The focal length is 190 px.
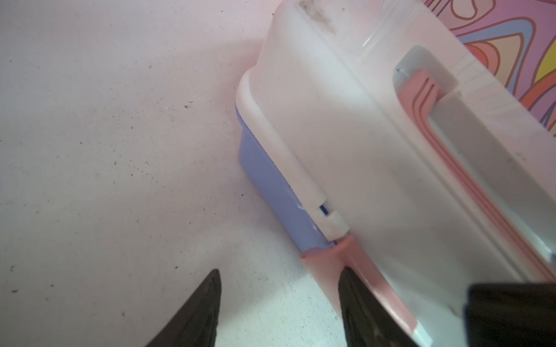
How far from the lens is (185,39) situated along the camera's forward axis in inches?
8.96

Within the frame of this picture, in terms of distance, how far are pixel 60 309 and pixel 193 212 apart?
0.087m

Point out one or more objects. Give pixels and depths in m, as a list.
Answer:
- pink latch (328, 264): 0.105 m

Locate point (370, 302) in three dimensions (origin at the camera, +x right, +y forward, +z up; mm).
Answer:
(33, 71, -46)

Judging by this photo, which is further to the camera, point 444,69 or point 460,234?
point 444,69

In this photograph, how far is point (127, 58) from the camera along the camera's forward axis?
0.636ft

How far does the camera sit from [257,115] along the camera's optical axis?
11.3 cm

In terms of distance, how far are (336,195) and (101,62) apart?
0.790 ft

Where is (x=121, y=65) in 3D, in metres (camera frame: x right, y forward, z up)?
(-0.155, 0.189, 0.095)

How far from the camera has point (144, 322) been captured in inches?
4.94

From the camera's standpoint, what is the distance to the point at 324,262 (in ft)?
0.349

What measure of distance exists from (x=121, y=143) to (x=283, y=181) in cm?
14.5

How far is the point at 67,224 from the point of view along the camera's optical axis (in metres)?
0.132

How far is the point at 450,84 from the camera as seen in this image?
10.8 cm

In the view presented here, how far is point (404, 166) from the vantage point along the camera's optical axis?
0.234 feet

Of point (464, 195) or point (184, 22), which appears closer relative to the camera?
point (464, 195)

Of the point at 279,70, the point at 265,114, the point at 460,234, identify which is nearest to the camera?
the point at 460,234

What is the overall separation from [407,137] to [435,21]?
0.117 m
